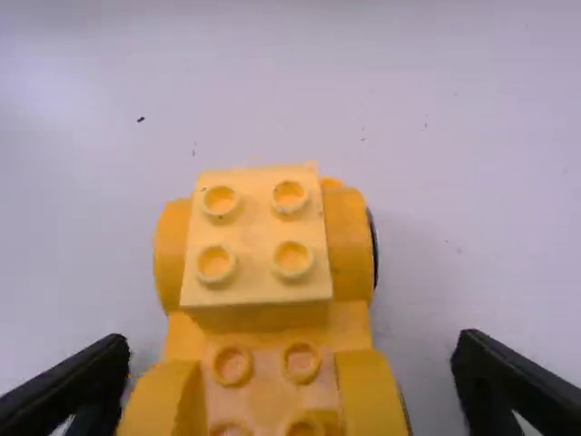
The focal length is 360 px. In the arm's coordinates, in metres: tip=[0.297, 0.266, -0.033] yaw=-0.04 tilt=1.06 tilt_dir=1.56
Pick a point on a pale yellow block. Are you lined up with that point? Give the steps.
Pale yellow block: pixel (258, 237)
Going straight down, the gripper lands at: (294, 352)
Gap right in the picture ≈ -0.007 m
Gap up in the picture ≈ 0.016 m
Picture right, in the arm's axes = (cos(yaw), sin(yaw)) = (cos(-0.04), sin(-0.04)) = (0.999, -0.040)
Picture up, in the arm's axes = (-sin(yaw), cos(yaw)) = (0.040, 0.999)
Move = gap right × picture right + gap up × picture up = -0.007 × (0.999, -0.040) + 0.016 × (0.040, 0.999) = (-0.006, 0.016) m
Target = tip + move = (0.297, 0.266) + (-0.006, 0.016) = (0.291, 0.282) m
Length of the move = √((-0.006)² + 0.016²) = 0.017 m
Lined up (within 0.02 m)? 0.017 < 0.02, so yes
